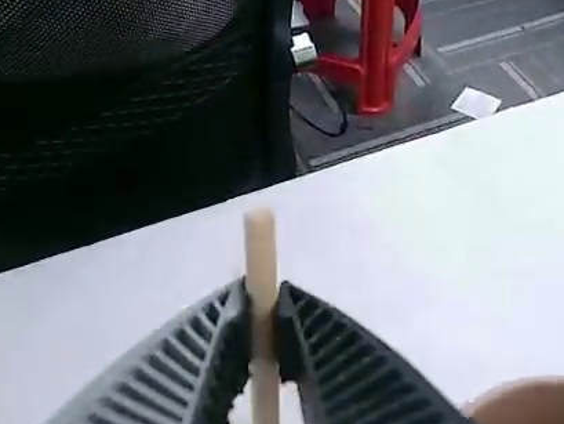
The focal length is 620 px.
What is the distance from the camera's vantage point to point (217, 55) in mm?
627

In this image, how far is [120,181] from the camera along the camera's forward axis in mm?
688

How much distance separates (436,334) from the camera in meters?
0.37

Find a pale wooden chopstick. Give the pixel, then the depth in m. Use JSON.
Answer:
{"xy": [261, 243], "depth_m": 0.124}

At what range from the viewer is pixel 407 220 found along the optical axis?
42.2 centimetres

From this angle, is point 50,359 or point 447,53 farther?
point 447,53

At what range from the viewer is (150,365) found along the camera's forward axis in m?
0.10

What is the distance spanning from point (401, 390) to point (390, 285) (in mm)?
299

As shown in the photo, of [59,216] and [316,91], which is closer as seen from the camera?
[59,216]

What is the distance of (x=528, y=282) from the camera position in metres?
0.39

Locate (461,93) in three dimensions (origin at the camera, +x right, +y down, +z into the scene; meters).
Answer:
(0.448, -0.296, 1.534)

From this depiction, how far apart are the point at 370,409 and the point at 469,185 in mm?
366

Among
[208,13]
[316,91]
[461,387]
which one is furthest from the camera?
[316,91]

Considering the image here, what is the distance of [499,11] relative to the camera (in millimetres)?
1733

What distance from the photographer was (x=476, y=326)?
37.3cm

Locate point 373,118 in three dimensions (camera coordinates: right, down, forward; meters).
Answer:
(0.220, -0.227, 1.491)

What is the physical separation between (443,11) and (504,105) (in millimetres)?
399

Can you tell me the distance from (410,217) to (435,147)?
7.1cm
